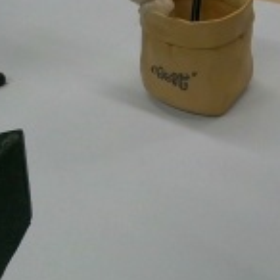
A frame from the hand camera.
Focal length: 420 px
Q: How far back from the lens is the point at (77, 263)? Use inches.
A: roughly 9.0 inches
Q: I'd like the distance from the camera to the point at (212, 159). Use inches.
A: roughly 10.6 inches
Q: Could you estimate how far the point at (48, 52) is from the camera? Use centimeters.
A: roughly 40.6 centimeters
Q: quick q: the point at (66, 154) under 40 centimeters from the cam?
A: yep
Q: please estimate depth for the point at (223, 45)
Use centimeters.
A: roughly 26.0 centimeters
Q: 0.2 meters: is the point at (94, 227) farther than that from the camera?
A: yep
